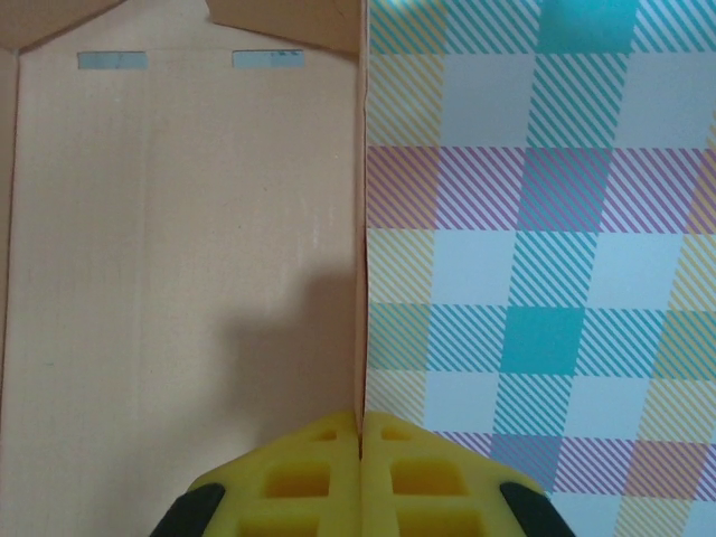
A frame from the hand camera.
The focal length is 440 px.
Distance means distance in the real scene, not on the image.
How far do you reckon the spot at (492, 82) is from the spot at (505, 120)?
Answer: 39 millimeters
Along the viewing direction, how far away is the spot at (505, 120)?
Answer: 445 millimeters
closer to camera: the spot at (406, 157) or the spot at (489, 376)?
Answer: the spot at (406, 157)
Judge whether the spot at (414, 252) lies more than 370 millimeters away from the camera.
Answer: yes
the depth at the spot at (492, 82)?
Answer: 435 millimeters
